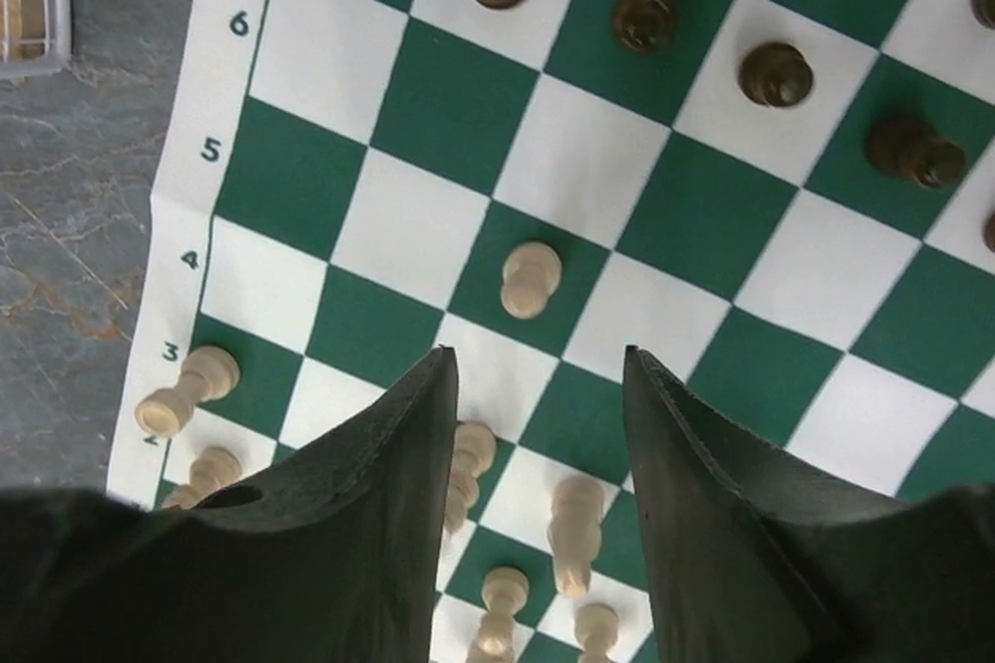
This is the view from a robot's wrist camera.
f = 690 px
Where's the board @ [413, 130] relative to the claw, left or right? left
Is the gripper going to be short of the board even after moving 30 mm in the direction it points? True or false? true
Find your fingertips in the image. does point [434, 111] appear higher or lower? higher
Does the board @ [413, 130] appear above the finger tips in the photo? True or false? true
